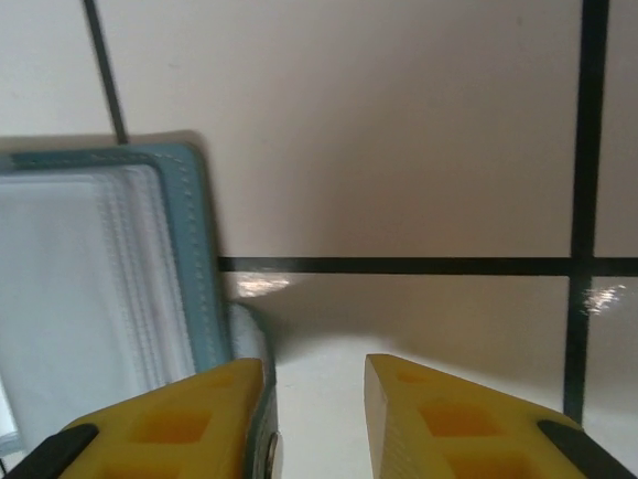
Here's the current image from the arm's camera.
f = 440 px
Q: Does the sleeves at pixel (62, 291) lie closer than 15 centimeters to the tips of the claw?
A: Yes.
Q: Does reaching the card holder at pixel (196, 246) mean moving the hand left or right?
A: left
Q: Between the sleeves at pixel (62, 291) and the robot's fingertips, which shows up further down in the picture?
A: The robot's fingertips.
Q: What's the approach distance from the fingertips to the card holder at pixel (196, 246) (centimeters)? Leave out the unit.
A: 2.3
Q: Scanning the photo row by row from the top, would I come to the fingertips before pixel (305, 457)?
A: Yes.
